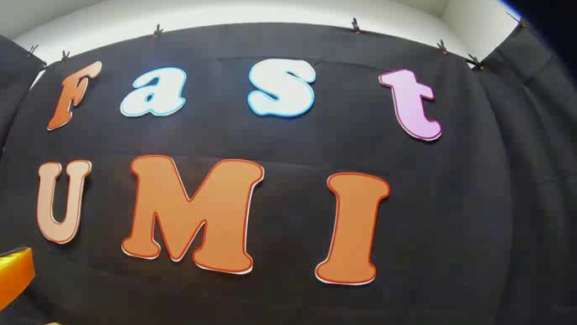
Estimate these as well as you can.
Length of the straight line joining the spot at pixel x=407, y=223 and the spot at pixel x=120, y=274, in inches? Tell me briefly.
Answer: From the spot at pixel x=407, y=223 to the spot at pixel x=120, y=274 it is 30.1 in.
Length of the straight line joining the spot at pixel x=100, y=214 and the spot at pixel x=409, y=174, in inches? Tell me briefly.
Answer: From the spot at pixel x=100, y=214 to the spot at pixel x=409, y=174 it is 32.9 in.
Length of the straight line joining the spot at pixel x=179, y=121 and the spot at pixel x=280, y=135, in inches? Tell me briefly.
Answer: From the spot at pixel x=179, y=121 to the spot at pixel x=280, y=135 it is 10.9 in.
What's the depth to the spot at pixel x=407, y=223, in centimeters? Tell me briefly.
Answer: From where the picture was taken, the spot at pixel x=407, y=223 is about 61.3 cm away.
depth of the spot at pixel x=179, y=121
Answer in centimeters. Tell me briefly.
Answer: Looking through the camera, the spot at pixel x=179, y=121 is about 68.6 cm away.
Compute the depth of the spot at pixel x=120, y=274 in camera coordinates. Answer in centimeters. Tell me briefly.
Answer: Relative to the camera, the spot at pixel x=120, y=274 sits at a depth of 54.4 cm.
